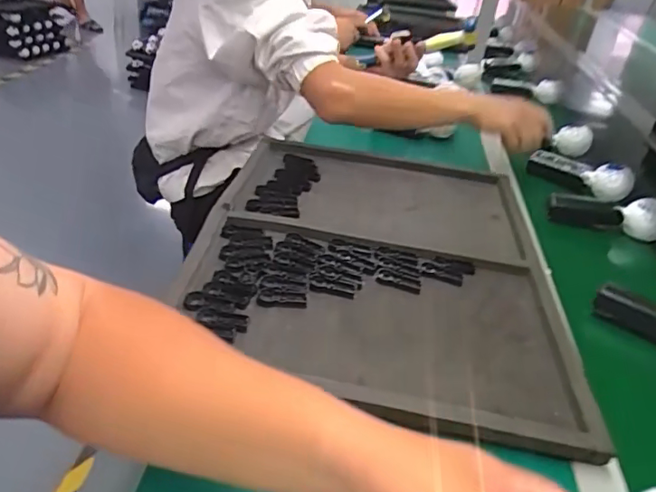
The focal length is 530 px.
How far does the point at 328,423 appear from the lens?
12.75 inches

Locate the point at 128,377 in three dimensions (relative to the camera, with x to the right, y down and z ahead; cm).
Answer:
(-13.7, 9.0, 36.2)

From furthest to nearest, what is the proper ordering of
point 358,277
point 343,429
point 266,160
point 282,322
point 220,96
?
point 220,96
point 266,160
point 358,277
point 282,322
point 343,429

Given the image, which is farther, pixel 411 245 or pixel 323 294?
pixel 411 245

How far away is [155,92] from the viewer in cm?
104.4

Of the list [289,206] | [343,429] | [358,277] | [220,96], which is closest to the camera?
[343,429]

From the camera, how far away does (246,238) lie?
0.679m

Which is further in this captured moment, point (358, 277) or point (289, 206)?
point (289, 206)

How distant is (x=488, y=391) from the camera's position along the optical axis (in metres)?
0.509

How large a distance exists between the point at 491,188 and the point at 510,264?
0.232 metres

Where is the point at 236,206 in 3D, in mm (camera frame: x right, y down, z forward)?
(-125, -54, 727)

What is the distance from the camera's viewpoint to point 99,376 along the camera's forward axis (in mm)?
365

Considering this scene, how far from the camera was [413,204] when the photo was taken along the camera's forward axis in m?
0.829

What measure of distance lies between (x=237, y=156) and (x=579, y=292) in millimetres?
686

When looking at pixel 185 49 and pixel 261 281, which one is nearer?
pixel 261 281

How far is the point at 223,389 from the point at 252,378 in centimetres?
2.0

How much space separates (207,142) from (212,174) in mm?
86

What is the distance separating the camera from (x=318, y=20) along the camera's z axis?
0.853 meters

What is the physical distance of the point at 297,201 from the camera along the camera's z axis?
31.06 inches

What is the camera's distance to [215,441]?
1.142 feet

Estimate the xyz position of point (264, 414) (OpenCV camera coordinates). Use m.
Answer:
(-0.039, 0.105, 0.330)

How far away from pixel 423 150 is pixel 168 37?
553mm

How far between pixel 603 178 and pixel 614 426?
0.439 metres
